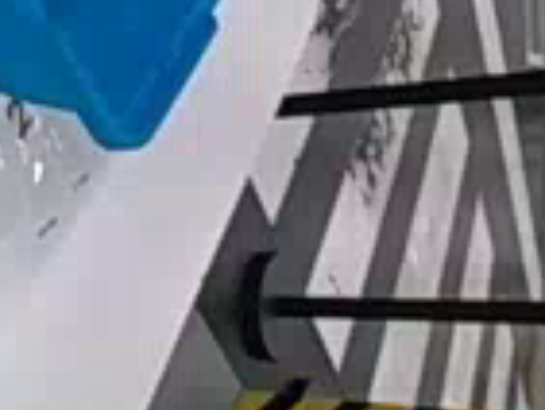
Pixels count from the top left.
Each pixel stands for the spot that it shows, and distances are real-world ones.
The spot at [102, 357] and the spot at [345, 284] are 8.3 feet apart.
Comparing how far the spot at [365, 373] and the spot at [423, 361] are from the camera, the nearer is the spot at [365, 373].
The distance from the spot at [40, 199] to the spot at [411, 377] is 11.2 feet.
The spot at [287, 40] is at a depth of 2.3 feet.
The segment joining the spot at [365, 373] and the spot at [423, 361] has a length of 2.5 feet.
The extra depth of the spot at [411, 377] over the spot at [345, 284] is 2.4 feet.
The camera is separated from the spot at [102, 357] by 1.5 feet.
